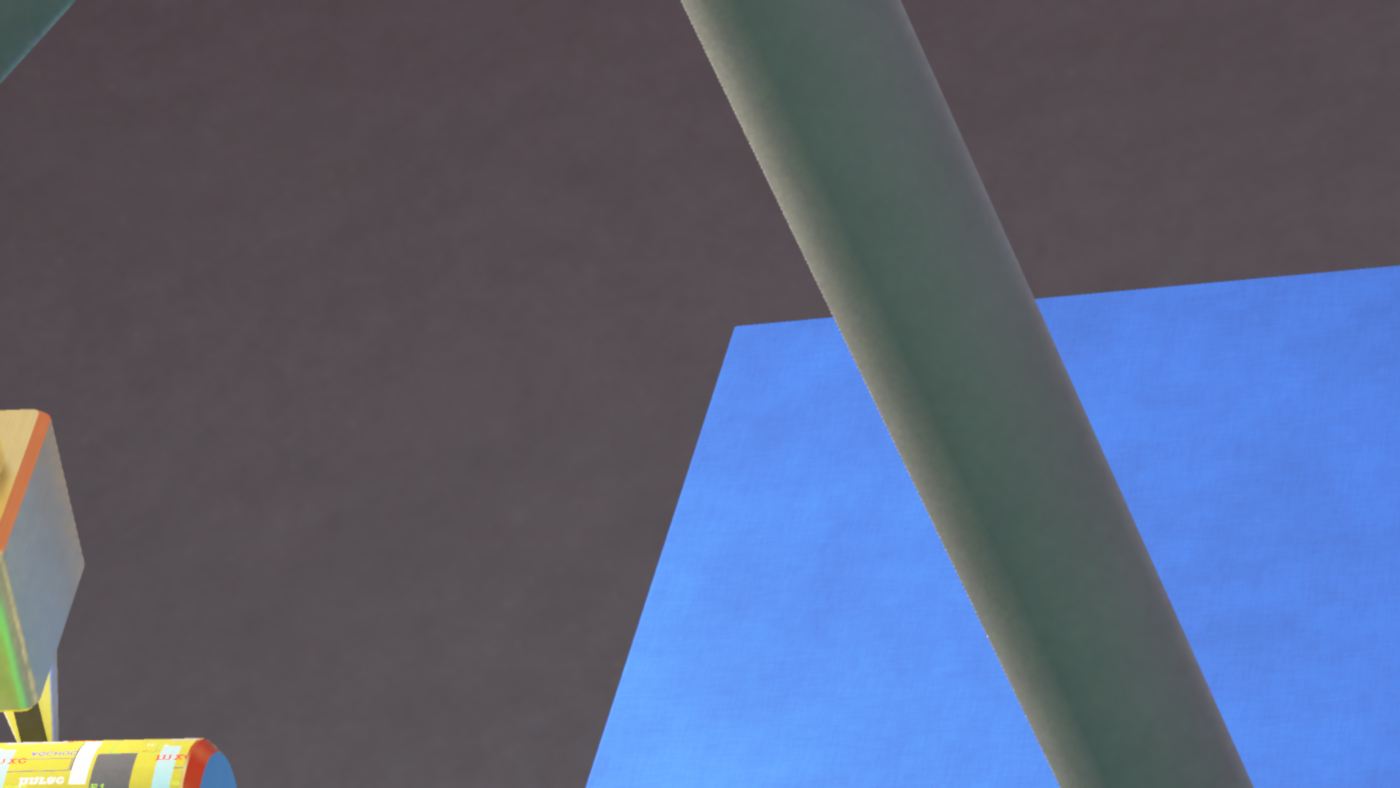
Can you tell me which is farther away, the point at (x=933, y=339) or the point at (x=1377, y=612)? Answer in a sentence. Given the point at (x=933, y=339) and the point at (x=1377, y=612), the farther one from the lens is the point at (x=1377, y=612).
Does the gap between the lens and the point at (x=839, y=28) exceed 0.5 m? (Y/N) Y
How far apart, point to point, are the point at (x=1377, y=612) and the point at (x=933, y=339)? Answer in a sentence. Measured in 3D, the distance from the point at (x=1377, y=612) to the point at (x=933, y=339) is 0.57 m.
